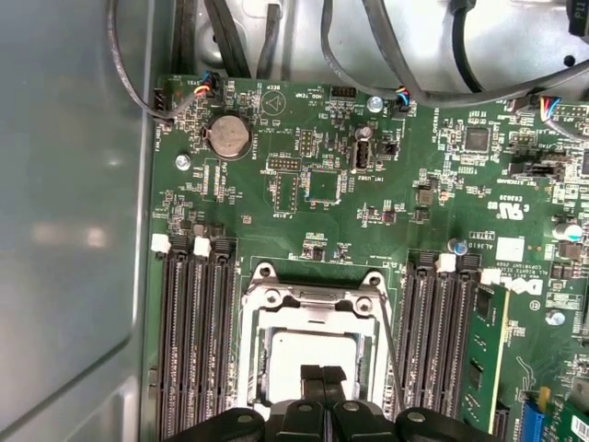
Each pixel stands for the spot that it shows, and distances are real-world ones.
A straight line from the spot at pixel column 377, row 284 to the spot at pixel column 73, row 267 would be 5.3 inches long.
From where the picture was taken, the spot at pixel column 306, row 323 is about 7.2 inches away.
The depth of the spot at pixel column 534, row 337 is 7.2 inches.
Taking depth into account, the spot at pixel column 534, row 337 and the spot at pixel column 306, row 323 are 4.6 inches apart.
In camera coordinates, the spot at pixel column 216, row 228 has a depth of 7.3 inches.
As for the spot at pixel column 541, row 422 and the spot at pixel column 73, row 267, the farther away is the spot at pixel column 541, row 422.
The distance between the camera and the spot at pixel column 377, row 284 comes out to 7.3 inches.
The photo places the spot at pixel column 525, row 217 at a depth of 7.1 inches.
